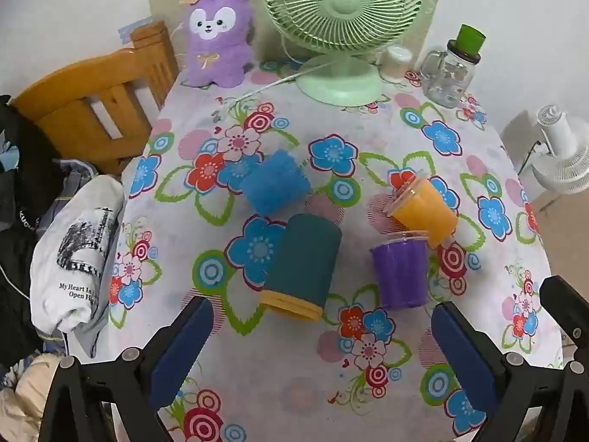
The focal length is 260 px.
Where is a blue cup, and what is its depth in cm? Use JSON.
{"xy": [276, 182], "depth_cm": 29.8}
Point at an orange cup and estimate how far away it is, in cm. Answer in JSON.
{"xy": [425, 210], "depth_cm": 29.9}
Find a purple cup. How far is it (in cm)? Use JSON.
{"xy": [400, 270], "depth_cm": 26.4}
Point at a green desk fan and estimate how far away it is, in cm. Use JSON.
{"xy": [342, 11], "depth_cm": 24.7}
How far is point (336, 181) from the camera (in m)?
0.37
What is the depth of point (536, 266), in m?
0.35
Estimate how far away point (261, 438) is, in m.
0.22
